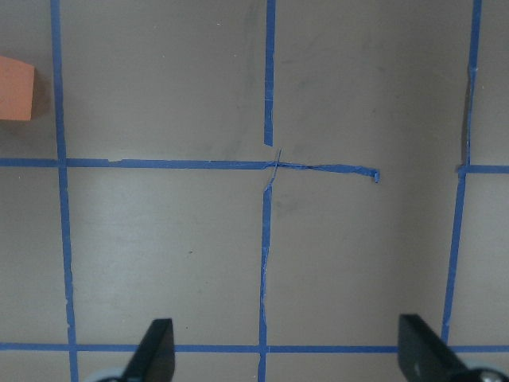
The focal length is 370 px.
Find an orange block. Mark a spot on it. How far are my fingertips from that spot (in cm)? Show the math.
Where the fingertips would meet: at (283, 325), depth ≈ 16.0 cm
Orange block: at (17, 73), depth ≈ 38.8 cm
Ahead = object depth - fingertip depth = 38.8 - 16.0 = 22.8 cm
Right of the fingertips ≈ -26.4 cm
Down from the fingertips ≈ -18.4 cm
Total distance = √(ahead² + right² + down²) = √(22.8² + (-26.4)² + (-18.4)²) = 39.4 cm
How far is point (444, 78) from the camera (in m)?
0.43
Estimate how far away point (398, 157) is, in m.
0.44
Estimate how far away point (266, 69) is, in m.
0.42
